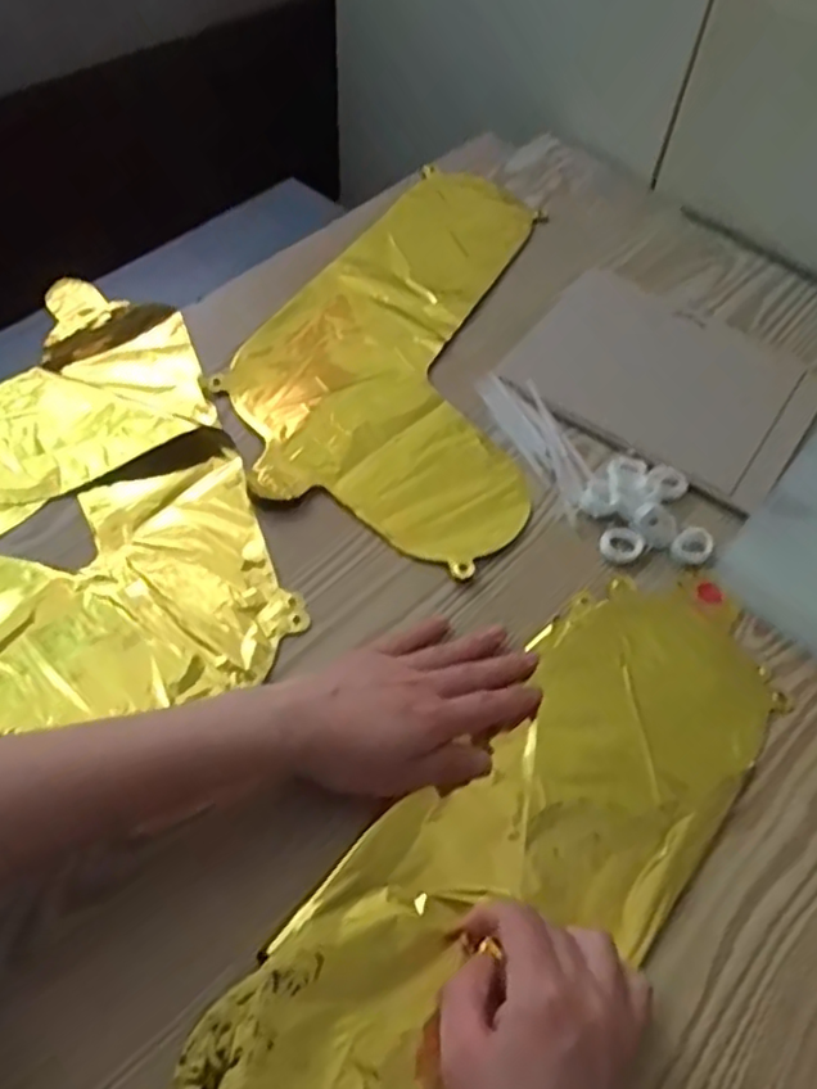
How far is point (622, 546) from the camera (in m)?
0.502
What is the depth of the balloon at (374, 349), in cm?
61.0
